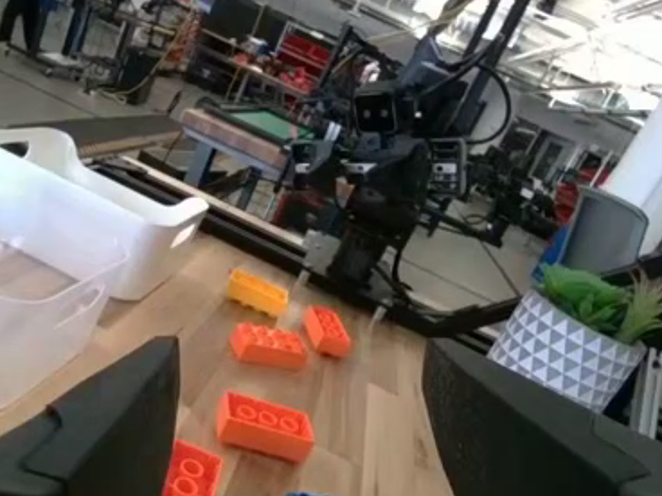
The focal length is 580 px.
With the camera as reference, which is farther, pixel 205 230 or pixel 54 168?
pixel 205 230

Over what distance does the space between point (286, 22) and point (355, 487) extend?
4513 millimetres

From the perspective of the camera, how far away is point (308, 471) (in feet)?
1.296

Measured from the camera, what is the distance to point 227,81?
452.2 centimetres

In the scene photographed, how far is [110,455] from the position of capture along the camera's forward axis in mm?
66

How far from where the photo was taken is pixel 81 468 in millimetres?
59

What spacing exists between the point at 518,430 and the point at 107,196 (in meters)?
0.600

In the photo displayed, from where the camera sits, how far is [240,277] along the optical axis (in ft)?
2.044

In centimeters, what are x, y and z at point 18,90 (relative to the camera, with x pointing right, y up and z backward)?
(-230.6, 116.8, -408.2)

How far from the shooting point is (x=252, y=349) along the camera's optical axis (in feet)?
1.603

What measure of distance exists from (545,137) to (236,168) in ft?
10.108

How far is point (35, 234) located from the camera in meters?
0.476

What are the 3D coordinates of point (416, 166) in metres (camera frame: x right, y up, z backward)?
(0.089, 0.087, -0.646)

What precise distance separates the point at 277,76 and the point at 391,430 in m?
4.281

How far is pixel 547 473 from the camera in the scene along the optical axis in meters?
0.073

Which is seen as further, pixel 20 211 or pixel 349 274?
pixel 349 274

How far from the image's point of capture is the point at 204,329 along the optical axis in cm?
51.0

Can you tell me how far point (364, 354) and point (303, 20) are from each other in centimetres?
437.8

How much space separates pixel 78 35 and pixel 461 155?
4.564 m

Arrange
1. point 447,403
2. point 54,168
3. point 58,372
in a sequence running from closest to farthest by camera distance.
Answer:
1. point 447,403
2. point 58,372
3. point 54,168

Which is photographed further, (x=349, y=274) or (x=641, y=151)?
(x=641, y=151)

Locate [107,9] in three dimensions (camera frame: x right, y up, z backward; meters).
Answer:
(-1.727, 1.838, -4.353)

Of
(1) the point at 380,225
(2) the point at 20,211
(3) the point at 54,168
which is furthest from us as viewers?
(1) the point at 380,225
